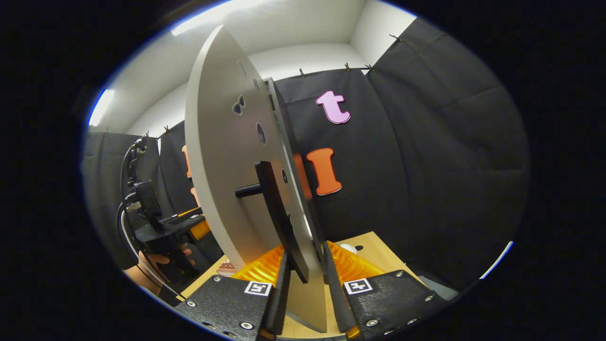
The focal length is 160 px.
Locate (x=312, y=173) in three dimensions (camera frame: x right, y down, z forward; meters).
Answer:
(0.038, -0.007, 0.692)

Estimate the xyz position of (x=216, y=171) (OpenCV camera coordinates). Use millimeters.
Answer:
(-62, -2, 96)

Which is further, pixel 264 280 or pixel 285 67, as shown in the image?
pixel 285 67

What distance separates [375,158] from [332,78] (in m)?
0.565

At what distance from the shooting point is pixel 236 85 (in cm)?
15.3

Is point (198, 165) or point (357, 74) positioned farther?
point (357, 74)

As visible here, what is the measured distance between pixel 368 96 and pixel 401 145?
1.194ft

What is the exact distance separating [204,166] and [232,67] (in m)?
0.176

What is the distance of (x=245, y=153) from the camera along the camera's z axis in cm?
14.9

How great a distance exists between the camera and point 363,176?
70.1cm

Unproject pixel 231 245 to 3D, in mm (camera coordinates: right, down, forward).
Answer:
(-51, 57, 89)

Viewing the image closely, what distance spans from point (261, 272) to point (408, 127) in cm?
90.3

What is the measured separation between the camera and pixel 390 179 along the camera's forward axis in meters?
0.703

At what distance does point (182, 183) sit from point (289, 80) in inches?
36.08

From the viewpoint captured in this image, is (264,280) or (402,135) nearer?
(264,280)

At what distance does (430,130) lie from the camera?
21.21 inches

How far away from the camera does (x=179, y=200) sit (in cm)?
67.8

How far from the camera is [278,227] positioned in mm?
99

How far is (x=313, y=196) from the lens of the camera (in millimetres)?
694

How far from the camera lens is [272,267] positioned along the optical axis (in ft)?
0.281

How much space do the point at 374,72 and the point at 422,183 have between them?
828mm
